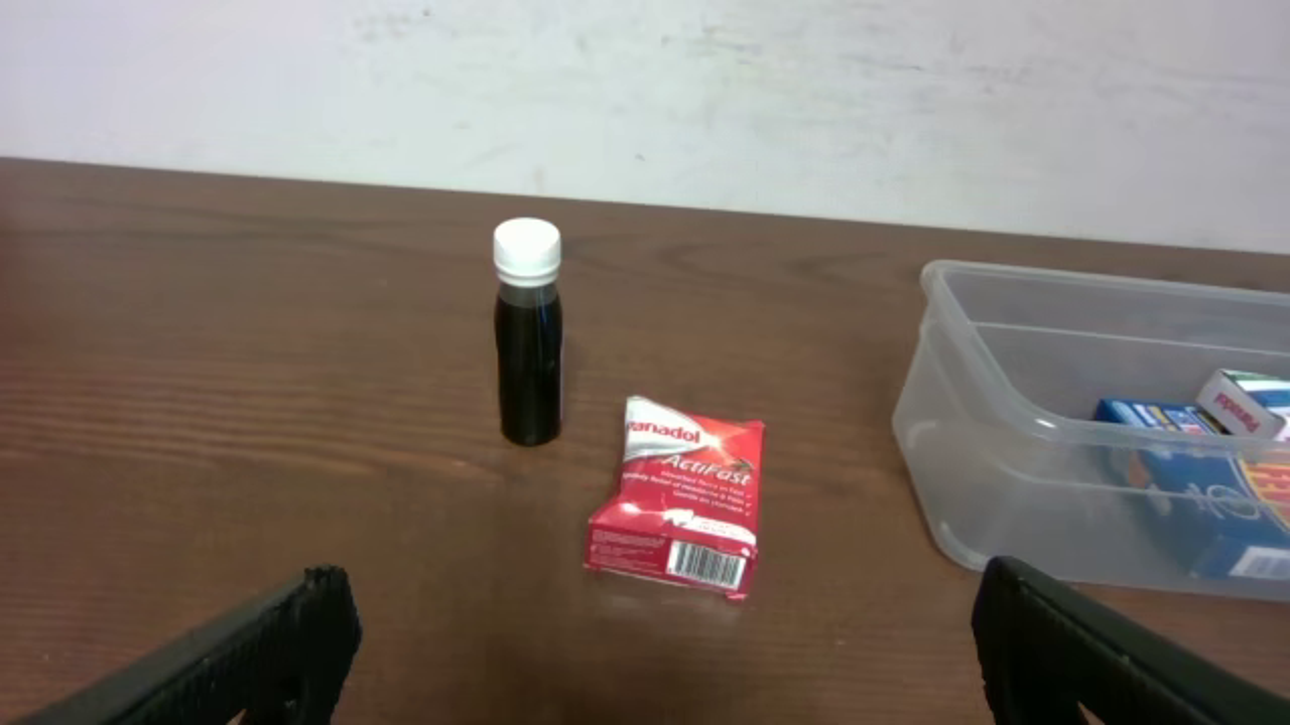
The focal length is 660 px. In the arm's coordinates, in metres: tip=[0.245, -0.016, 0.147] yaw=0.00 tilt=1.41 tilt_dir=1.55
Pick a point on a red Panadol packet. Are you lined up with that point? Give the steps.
Red Panadol packet: at (674, 530)
Going straight down, the gripper lands: below the image
Offset right in the image ≈ 0.024 m
Offset up in the image ≈ 0.119 m
Image right, in the arm's axes = (cos(yaw), sin(yaw)) = (cos(0.00), sin(0.00)) = (1.000, 0.000)
Image up, in the arm's axes = (-sin(yaw), cos(yaw)) = (0.000, 1.000)
Move = offset right × image right + offset up × image up = 0.024 × (1.000, 0.000) + 0.119 × (0.000, 1.000) = (0.024, 0.119) m
Target = tip + move = (0.245, -0.016) + (0.024, 0.119) = (0.269, 0.103) m
Distance to move = √(0.024² + 0.119²) = 0.121 m
Lined up (within 0.02 m)? 0.121 ≥ 0.02, so no
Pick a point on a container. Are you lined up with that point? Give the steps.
Container: at (1045, 341)
Going straight down, the gripper lands: below the image
Offset right in the image ≈ 0.214 m
Offset up in the image ≈ 0.223 m
Image right, in the arm's axes = (cos(yaw), sin(yaw)) = (cos(0.00), sin(0.00)) = (1.000, 0.000)
Image up, in the arm's axes = (-sin(yaw), cos(yaw)) = (0.000, 1.000)
Move = offset right × image right + offset up × image up = 0.214 × (1.000, 0.000) + 0.223 × (0.000, 1.000) = (0.214, 0.223) m
Target = tip + move = (0.245, -0.016) + (0.214, 0.223) = (0.459, 0.207) m
Distance to move = √(0.214² + 0.223²) = 0.309 m
Lined up (within 0.02 m)? 0.309 ≥ 0.02, so no
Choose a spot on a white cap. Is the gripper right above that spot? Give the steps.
White cap: at (527, 238)
Going straight down, the gripper lands: below the image
Offset right in the image ≈ -0.049 m
Offset up in the image ≈ 0.205 m
Image right, in the arm's axes = (cos(yaw), sin(yaw)) = (cos(0.00), sin(0.00)) = (1.000, 0.000)
Image up, in the arm's axes = (-sin(yaw), cos(yaw)) = (0.000, 1.000)
Move = offset right × image right + offset up × image up = -0.049 × (1.000, 0.000) + 0.205 × (0.000, 1.000) = (-0.049, 0.205) m
Target = tip + move = (0.245, -0.016) + (-0.049, 0.205) = (0.196, 0.189) m
Distance to move = √((-0.049)² + 0.205²) = 0.211 m
Lined up (within 0.02 m)? 0.211 ≥ 0.02, so no
